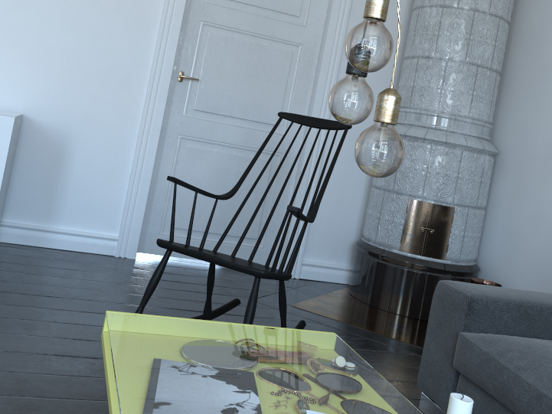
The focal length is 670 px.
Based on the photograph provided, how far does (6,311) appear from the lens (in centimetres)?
278

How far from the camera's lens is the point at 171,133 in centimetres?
412

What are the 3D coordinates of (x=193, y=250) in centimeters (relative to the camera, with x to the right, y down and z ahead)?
(-31, 16, 261)

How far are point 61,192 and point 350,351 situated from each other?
24.0 ft

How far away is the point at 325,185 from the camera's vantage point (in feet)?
9.64

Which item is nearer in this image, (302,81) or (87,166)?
(87,166)

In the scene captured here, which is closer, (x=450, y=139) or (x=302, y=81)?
(x=450, y=139)

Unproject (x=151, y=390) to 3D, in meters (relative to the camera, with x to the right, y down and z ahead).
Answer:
(-1.62, 2.37, 9.24)

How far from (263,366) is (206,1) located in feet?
21.8

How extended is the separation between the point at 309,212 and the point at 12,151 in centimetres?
349

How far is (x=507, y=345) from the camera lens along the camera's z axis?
218 cm

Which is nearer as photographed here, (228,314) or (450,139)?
(228,314)

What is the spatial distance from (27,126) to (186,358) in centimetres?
600

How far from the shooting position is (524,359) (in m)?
2.08

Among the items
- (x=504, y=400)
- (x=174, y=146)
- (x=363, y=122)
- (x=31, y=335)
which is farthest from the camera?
(x=363, y=122)

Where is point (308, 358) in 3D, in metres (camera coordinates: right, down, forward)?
(0.46, 2.11, 9.85)

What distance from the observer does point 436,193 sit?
3.89 metres

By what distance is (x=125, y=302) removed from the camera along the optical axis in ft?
10.5

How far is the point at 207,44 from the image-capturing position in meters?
4.09

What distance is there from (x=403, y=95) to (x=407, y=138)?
309 mm

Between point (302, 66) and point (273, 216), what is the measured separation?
99 cm

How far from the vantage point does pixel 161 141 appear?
411cm

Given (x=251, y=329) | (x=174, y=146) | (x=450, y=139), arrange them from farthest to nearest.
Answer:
(x=251, y=329), (x=174, y=146), (x=450, y=139)
